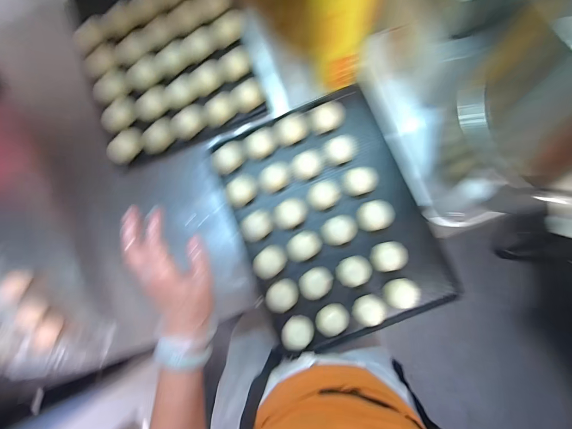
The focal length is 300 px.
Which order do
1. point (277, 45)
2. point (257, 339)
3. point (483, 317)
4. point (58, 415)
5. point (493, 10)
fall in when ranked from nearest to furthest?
point (493, 10)
point (277, 45)
point (257, 339)
point (58, 415)
point (483, 317)

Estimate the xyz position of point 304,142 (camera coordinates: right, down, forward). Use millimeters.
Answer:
(38, -143, 590)

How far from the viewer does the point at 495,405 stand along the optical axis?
136.7 cm

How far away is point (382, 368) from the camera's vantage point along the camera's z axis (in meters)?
0.574

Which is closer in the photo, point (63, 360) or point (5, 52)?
point (63, 360)

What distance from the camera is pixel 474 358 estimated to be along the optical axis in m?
1.419

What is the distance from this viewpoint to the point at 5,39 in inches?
27.03

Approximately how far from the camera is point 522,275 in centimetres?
129.2

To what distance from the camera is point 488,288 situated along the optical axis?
1.394m

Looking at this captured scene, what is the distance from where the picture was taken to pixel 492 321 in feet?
4.517

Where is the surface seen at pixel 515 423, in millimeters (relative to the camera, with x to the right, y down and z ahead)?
(1030, 937, 1330)

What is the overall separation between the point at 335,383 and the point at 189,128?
517 mm

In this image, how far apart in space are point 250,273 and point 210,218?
0.135m

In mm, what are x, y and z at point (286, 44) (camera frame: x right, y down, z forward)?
(0, -375, 655)

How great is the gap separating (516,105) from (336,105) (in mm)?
326

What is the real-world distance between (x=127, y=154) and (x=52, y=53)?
1.407 ft

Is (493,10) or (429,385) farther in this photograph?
(429,385)

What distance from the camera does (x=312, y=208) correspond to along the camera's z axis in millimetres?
559

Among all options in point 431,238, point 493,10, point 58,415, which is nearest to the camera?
point 493,10

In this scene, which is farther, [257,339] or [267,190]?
[257,339]

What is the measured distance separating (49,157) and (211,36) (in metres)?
0.609

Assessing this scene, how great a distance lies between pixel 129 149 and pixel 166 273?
1.239 feet

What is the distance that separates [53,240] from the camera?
87.5 cm
